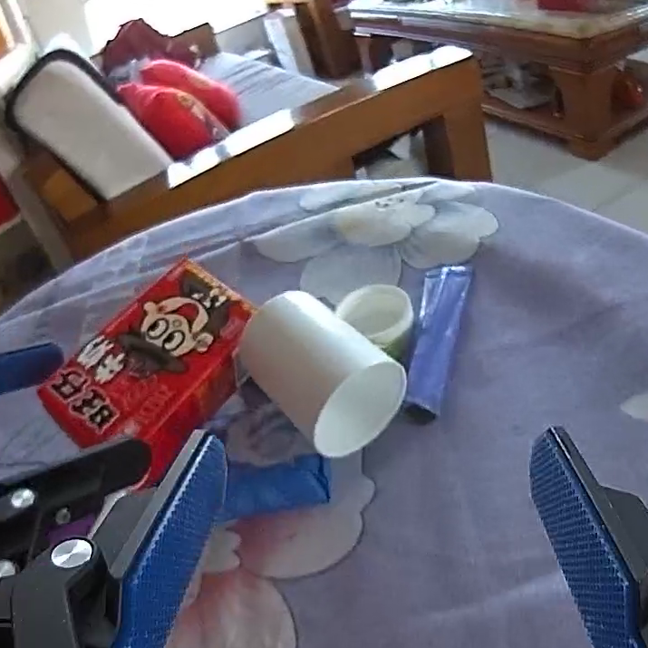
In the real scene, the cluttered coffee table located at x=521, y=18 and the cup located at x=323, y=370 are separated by 173.0 centimeters, point to point.
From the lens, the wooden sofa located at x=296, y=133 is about 93.2 centimeters away.
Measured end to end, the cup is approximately 6.2 centimeters.
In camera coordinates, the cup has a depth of 18.0 centimeters.
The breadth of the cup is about 3.8 centimeters.
